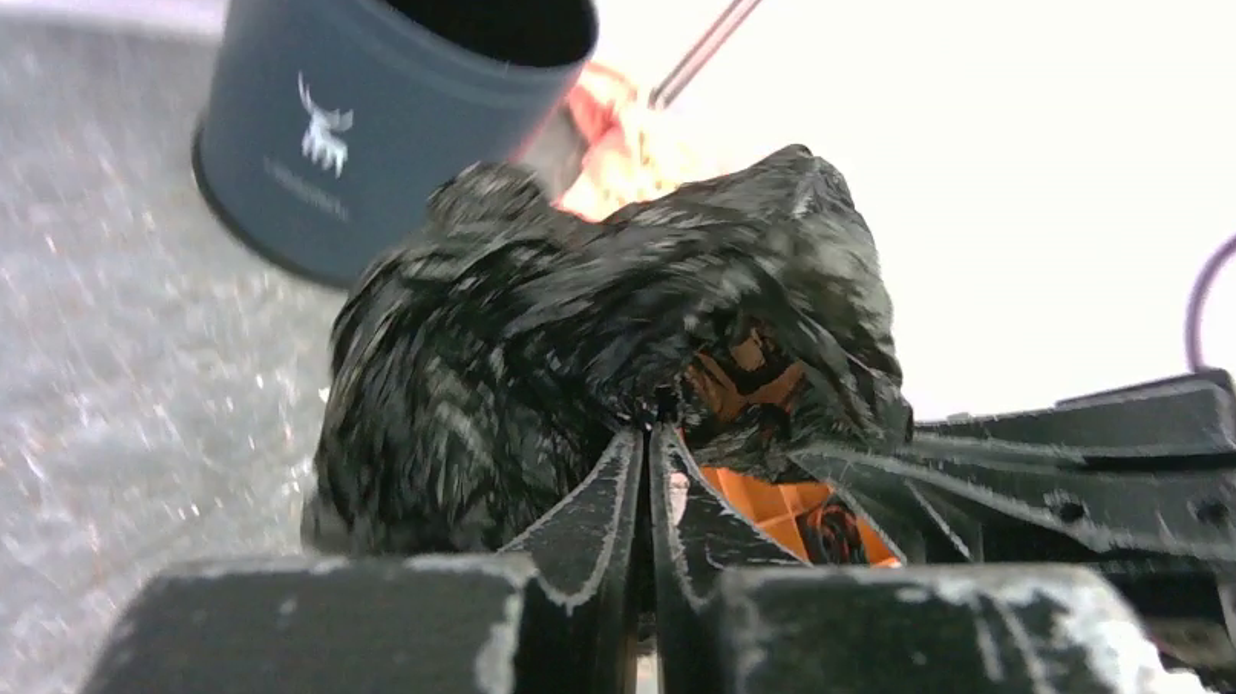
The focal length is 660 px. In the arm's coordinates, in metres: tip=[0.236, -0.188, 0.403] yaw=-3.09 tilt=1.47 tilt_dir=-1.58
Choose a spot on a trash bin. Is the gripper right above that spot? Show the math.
Trash bin: pixel (383, 85)
Going straight down, the gripper lands at: (288, 658)
Error right in the picture ≈ -0.067 m (measured parallel to the ground, though from here the point appears right of the landing spot)
Error up in the picture ≈ 0.281 m
Picture right, in the arm's axes = (cos(yaw), sin(yaw)) = (cos(-3.09), sin(-3.09)) = (-0.999, -0.052)
Picture up, in the arm's axes = (-sin(yaw), cos(yaw)) = (0.052, -0.999)
Move = error right × picture right + error up × picture up = -0.067 × (-0.999, -0.052) + 0.281 × (0.052, -0.999) = (0.082, -0.277) m
Target = tip + move = (0.236, -0.188) + (0.082, -0.277) = (0.318, -0.465) m
Length of the move = √(0.082² + (-0.277)²) = 0.289 m
Lined up (within 0.02 m)? 0.289 ≥ 0.02, so no
